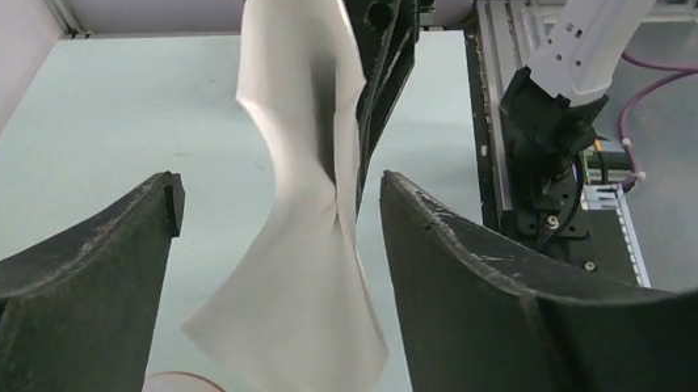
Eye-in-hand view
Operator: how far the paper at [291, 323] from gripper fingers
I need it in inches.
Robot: 1.8in
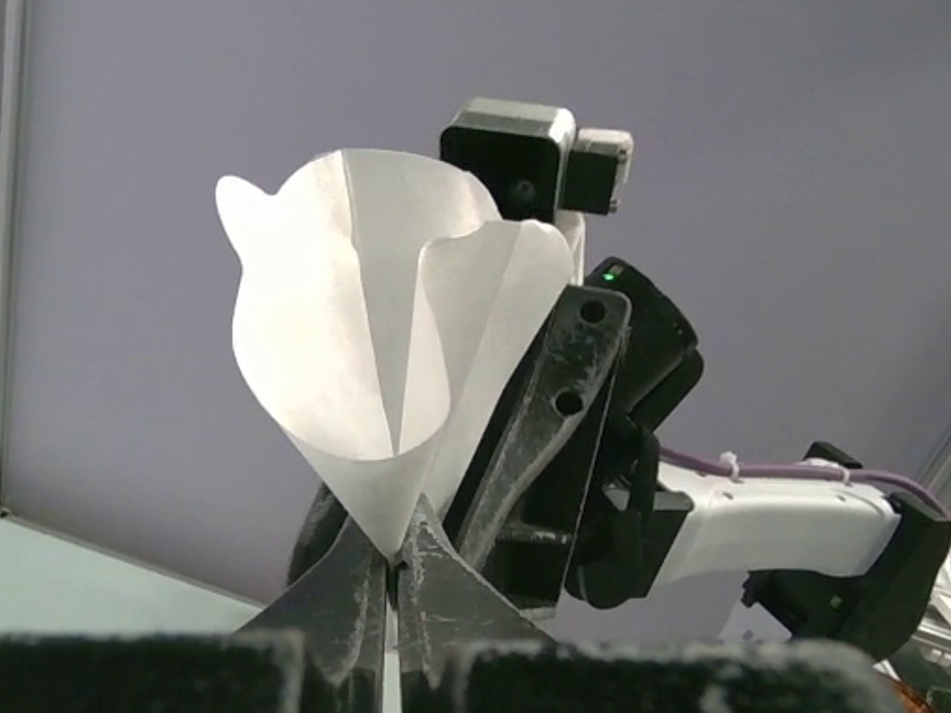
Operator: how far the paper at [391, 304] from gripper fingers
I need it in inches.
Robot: 1.6in
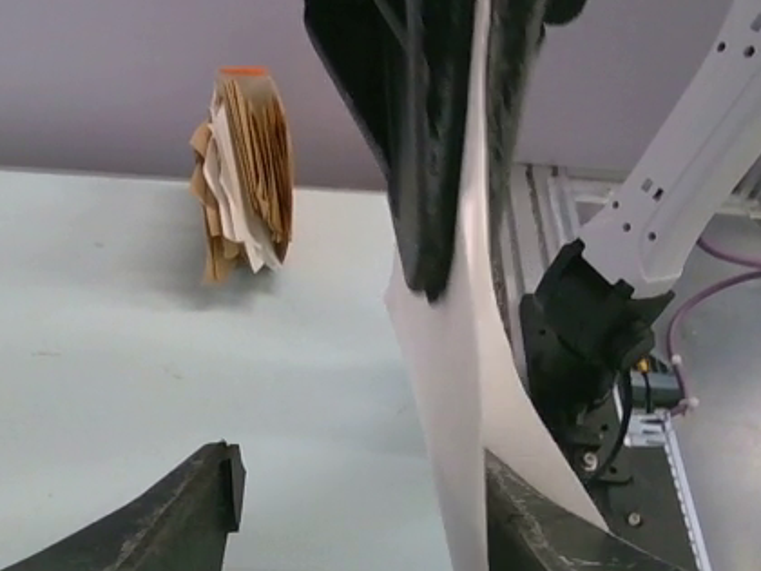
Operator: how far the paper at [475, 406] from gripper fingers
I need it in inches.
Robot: 1.7in
